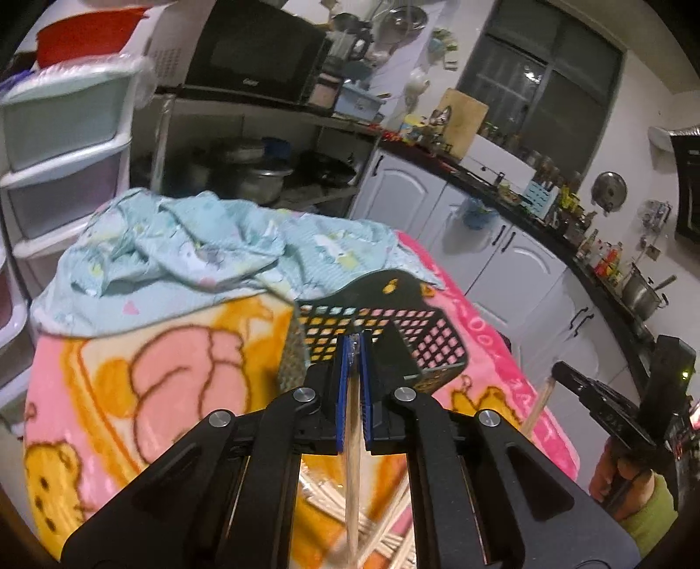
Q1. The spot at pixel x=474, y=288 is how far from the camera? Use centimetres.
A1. About 144.6 cm

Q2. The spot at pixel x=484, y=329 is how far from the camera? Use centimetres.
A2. About 52.5 cm

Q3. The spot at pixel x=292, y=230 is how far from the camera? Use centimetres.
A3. About 47.6 cm

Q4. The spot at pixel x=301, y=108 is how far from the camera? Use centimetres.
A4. About 76.0 cm

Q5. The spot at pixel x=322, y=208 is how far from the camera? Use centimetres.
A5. About 157.1 cm

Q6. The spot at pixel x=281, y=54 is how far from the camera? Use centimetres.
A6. About 51.2 cm

